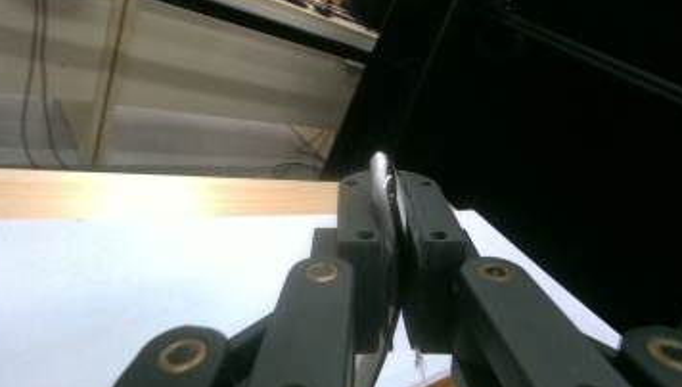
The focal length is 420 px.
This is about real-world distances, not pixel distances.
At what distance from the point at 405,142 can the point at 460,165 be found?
0.244 meters

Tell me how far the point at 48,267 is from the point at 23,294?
26mm

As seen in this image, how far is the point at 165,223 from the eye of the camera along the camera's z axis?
1.242 feet

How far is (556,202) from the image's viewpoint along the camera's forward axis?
49.43 inches

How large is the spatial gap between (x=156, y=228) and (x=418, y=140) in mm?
1358

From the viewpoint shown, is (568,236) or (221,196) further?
(568,236)

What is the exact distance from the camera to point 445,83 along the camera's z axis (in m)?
1.529

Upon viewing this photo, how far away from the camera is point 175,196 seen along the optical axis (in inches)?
17.54

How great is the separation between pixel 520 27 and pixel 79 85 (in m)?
1.383

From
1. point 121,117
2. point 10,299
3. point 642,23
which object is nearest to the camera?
point 10,299

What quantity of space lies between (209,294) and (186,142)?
1483 mm

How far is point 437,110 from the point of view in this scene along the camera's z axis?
1.558 meters

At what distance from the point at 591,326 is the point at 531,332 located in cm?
60.4

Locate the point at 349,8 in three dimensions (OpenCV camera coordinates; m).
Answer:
(0.042, -0.887, 1.962)

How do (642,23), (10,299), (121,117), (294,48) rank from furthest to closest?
(294,48) > (121,117) > (642,23) > (10,299)

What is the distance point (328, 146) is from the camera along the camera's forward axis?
2117 mm

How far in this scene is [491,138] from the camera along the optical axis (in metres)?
1.404

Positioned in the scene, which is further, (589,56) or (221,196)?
(589,56)

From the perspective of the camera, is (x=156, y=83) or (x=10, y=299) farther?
(x=156, y=83)

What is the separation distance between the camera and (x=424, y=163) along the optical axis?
160.1 centimetres

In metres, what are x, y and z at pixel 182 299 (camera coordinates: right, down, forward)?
(-0.119, 0.080, 0.317)

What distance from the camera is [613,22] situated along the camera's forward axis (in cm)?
114.4

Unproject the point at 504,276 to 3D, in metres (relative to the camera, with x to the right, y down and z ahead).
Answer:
(0.027, 0.014, 0.069)
